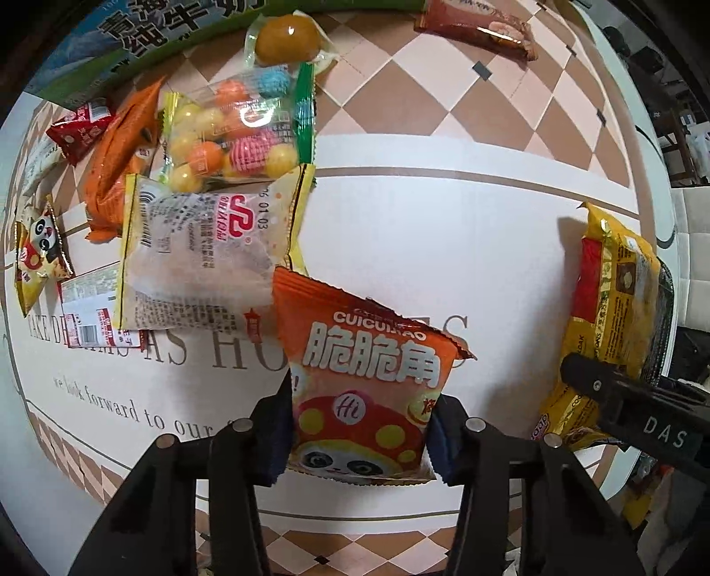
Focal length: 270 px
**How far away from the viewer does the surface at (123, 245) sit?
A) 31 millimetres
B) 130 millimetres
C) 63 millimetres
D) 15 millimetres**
B

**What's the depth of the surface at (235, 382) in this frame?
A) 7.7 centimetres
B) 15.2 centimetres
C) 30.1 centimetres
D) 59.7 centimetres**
B

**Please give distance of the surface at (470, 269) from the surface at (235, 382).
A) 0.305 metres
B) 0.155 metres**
B

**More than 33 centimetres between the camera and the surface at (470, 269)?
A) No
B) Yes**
A

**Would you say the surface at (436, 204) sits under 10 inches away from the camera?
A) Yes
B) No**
A

